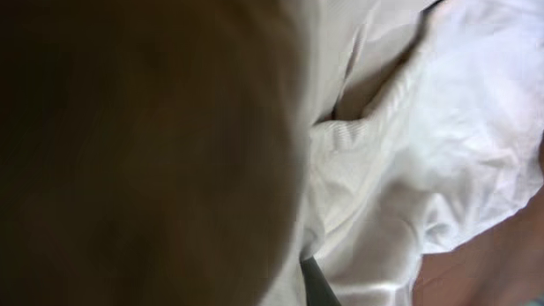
Query: which of the surface at 413,211 and the surface at 428,263 does the camera see from farther away
Use a full sentence.
Result: Looking at the surface at 413,211 and the surface at 428,263, the one further back is the surface at 428,263.
Query: which of the surface at 501,280 and the surface at 458,147 does the camera see from farther away
Use a full sentence.
Result: Looking at the surface at 501,280 and the surface at 458,147, the one further back is the surface at 501,280.
Query: which of the surface at 447,266 and the surface at 395,274 does the camera see from farther away
Use a full sentence.
Result: Looking at the surface at 447,266 and the surface at 395,274, the one further back is the surface at 447,266.
Query: Could you estimate how far the surface at 524,262 is from the camera? (Unit: centimeters) Use a full sentence.
Result: The estimated depth of the surface at 524,262 from the camera is 55.8cm.
